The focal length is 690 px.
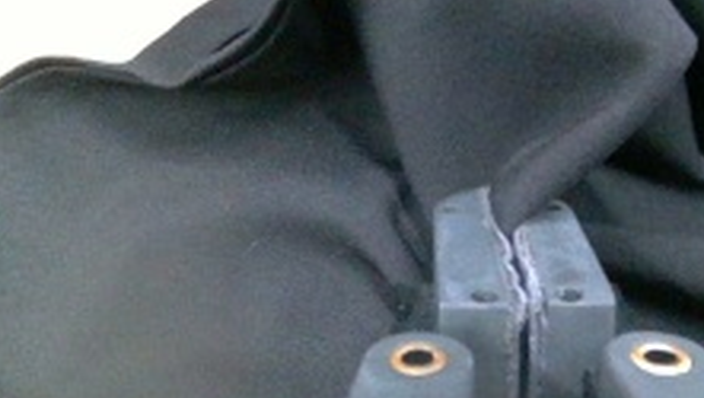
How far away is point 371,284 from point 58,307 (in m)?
0.062

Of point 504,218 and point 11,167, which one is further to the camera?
point 11,167

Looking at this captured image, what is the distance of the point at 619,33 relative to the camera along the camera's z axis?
97 mm

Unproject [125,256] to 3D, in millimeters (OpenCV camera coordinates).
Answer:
(-46, 12, 150)

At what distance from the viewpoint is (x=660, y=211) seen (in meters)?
0.130

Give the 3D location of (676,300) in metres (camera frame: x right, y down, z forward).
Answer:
(0.056, 0.018, 0.113)

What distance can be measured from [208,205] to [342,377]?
0.189ft

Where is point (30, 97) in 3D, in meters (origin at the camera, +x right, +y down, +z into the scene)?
(-0.082, -0.026, 0.189)

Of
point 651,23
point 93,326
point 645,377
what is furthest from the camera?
point 93,326

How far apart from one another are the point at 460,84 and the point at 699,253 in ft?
0.167

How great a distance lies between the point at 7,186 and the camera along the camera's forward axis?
177mm

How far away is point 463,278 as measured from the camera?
0.086 metres

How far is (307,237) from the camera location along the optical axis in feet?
0.474

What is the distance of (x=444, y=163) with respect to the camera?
12.0 cm

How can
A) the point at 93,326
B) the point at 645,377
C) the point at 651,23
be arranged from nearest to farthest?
the point at 645,377, the point at 651,23, the point at 93,326

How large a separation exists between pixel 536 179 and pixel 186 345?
0.070m

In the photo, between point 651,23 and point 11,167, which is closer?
point 651,23

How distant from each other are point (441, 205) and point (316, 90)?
0.069 metres

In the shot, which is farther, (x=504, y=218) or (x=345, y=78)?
(x=345, y=78)

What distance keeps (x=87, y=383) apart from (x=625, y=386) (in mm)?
96

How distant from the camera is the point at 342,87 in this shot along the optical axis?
0.550 feet

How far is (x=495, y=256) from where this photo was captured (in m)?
0.091

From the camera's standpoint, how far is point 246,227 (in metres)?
0.150
